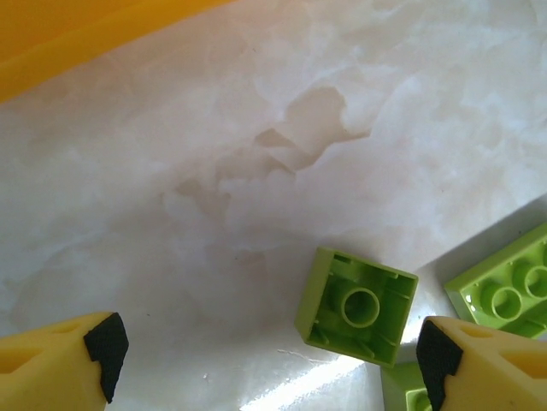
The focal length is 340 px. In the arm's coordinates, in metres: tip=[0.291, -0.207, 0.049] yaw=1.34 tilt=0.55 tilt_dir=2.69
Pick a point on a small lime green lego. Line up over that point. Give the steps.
Small lime green lego: pixel (355, 301)
Where the gripper would land: (257, 304)
Error right in the picture: about 0.034 m
Error up in the picture: about 0.003 m
Picture right, in the arm's axes = (cos(yaw), sin(yaw)) = (cos(1.34), sin(1.34)) = (0.229, 0.973)
Picture up, in the arm's axes = (-sin(yaw), cos(yaw)) = (-0.973, 0.229)
Move = error right * picture right + error up * picture up = 0.034 * (0.229, 0.973) + 0.003 * (-0.973, 0.229) = (0.005, 0.034) m
Target = tip + move = (0.291, -0.207) + (0.005, 0.034) = (0.296, -0.173) m
Length of the move = sqrt(0.005^2 + 0.034^2) = 0.034 m
Lined up to begin with (within 0.02 m)? 0.034 >= 0.02, so no
